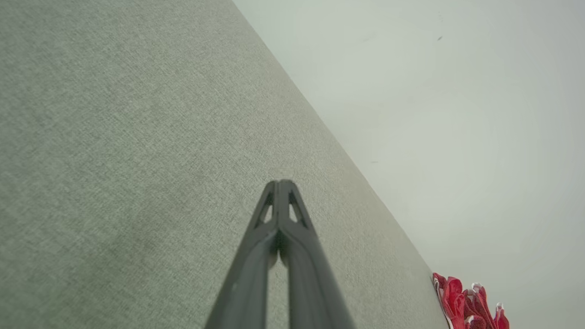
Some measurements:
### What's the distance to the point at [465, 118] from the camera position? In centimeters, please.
58.7 centimeters.

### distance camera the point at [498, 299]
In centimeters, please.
85.6 centimeters.

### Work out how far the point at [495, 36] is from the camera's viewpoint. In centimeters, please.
50.2 centimeters.

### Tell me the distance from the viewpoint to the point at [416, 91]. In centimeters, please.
57.1 centimeters.

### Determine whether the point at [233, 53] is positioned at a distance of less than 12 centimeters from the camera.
No.

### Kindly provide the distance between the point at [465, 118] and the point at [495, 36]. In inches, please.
6.4 inches.

